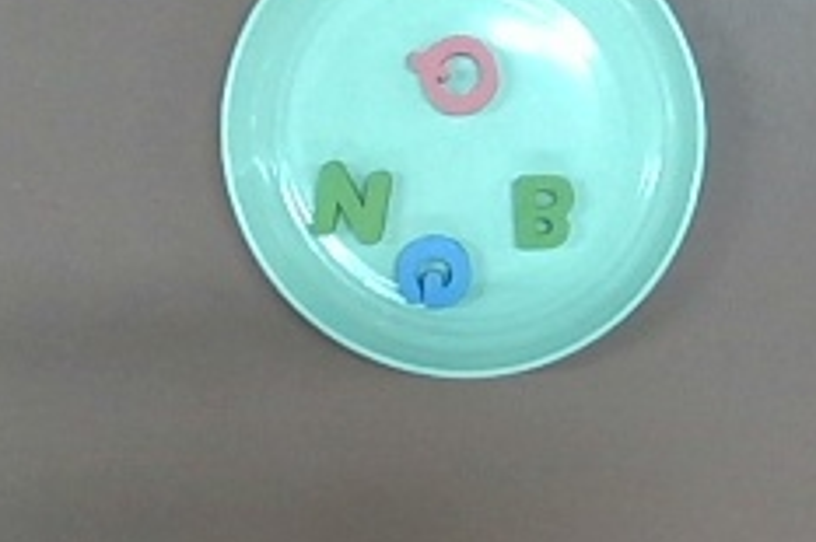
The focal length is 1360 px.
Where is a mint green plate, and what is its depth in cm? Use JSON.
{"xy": [460, 92], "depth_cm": 57.2}
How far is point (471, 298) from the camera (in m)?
0.586
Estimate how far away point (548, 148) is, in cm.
57.5
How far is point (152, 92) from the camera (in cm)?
57.9
